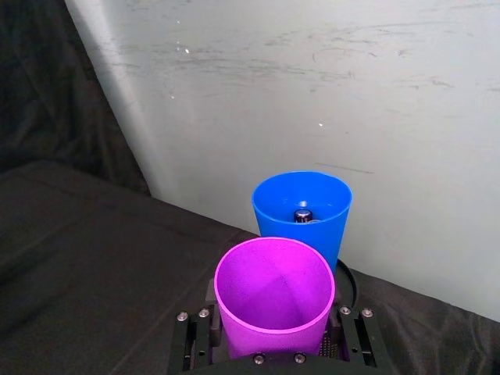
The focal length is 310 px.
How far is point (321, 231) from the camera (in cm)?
19.0
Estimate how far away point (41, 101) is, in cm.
72.4
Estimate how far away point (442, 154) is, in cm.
52.4
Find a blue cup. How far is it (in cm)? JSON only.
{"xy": [320, 193], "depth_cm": 19.8}
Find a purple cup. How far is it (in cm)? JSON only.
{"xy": [275, 284], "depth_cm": 14.1}
